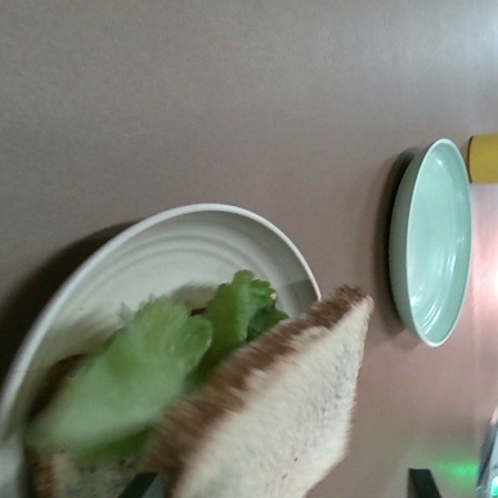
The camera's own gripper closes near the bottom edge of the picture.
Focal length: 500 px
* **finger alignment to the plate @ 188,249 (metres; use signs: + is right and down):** [-0.050, -0.079]
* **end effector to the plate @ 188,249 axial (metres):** 0.071
